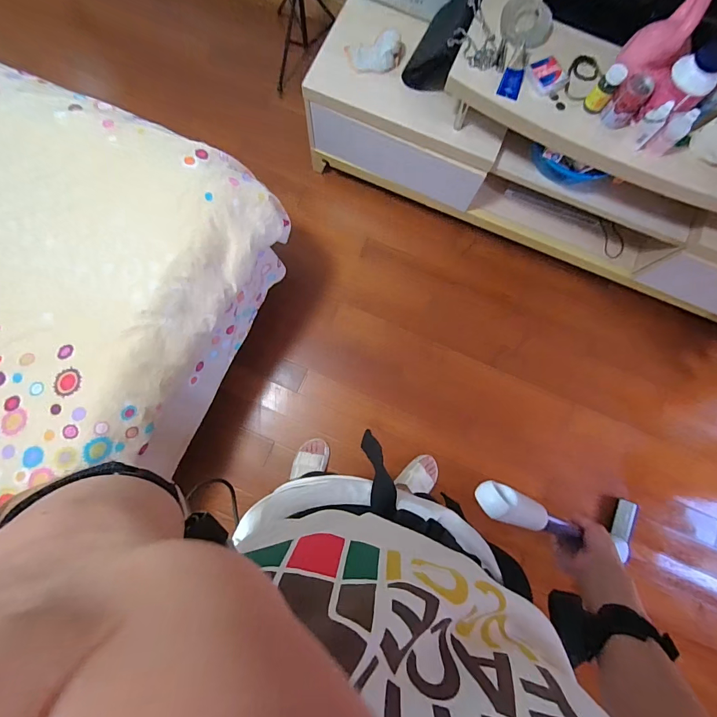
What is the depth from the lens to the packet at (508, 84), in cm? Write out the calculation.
Opposite edges: (522, 68), (511, 100)
Physical size across the line of sight ≈ 8.3 cm
Apparent size = sqrt((522 - 511)^2 + (100 - 68)^2) = 34 px
Focal length ≈ 370 px
Depth = focal length * physical size / apparent size = 370 * 8.3 / 34 = 90.3 cm
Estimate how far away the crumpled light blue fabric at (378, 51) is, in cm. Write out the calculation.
Opposite edges: (351, 65), (403, 43)
Physical size across the line of sight ≈ 16.3 cm
Apparent size = sqrt((403 - 351)^2 + (65 - 43)^2) = 56 px
Depth = focal length * physical size / apparent size = 370 * 16.3 / 56 = 107.7 cm
